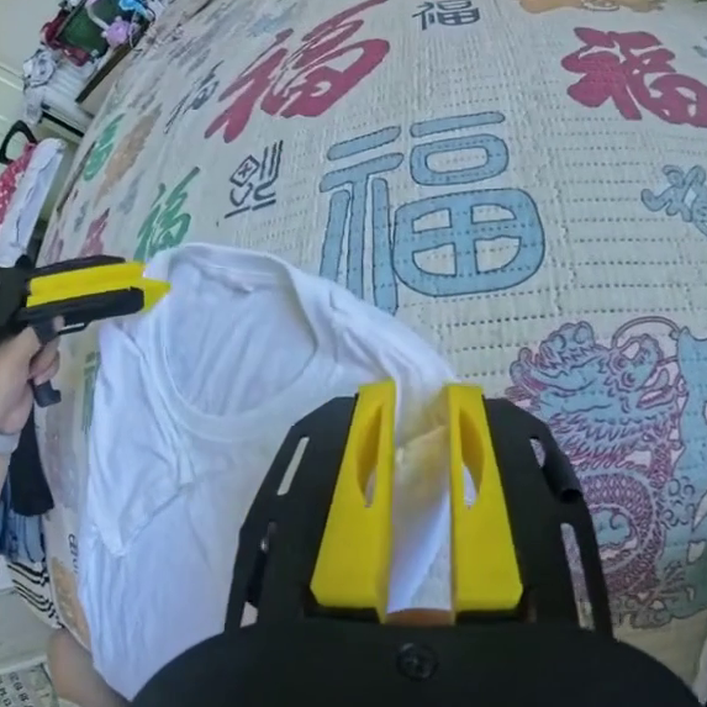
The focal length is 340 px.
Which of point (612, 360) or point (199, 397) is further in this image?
point (199, 397)

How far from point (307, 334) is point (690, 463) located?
193 mm

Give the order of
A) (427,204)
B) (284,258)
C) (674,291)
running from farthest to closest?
(284,258) > (427,204) > (674,291)

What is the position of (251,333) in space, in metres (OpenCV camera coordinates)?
(-0.061, -0.012, 0.204)

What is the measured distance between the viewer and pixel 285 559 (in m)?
0.064

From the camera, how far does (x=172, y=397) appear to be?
23.3 cm

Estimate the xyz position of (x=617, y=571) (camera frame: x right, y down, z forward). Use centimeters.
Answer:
(10.8, 9.0, 9.7)

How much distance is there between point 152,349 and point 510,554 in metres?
0.270

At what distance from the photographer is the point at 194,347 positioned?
0.747 feet

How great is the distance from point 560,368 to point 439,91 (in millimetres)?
183

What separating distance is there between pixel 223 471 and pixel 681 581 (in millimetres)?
253

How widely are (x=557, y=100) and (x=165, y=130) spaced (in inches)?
16.14

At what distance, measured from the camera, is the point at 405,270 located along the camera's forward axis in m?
0.166

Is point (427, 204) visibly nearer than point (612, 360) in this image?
No

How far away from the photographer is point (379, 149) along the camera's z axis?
18.9cm

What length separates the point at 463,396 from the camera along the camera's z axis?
0.105 meters

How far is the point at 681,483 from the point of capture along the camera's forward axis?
0.302 feet

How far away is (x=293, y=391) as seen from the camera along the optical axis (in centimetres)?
18.4

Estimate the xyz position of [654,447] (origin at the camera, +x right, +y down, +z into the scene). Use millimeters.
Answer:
(120, 35, 101)

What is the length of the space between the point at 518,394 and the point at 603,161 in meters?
0.129

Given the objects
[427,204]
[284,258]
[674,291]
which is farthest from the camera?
[284,258]

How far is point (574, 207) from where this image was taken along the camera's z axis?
5.28 inches

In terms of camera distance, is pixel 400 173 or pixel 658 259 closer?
pixel 658 259
